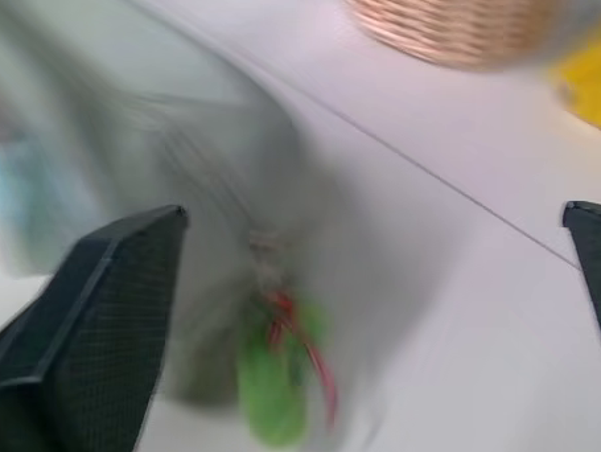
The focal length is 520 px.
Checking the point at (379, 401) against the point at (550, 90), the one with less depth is the point at (379, 401).
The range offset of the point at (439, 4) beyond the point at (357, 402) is 13 cm.
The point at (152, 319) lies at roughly 8 cm from the camera.
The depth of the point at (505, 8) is 38 cm.
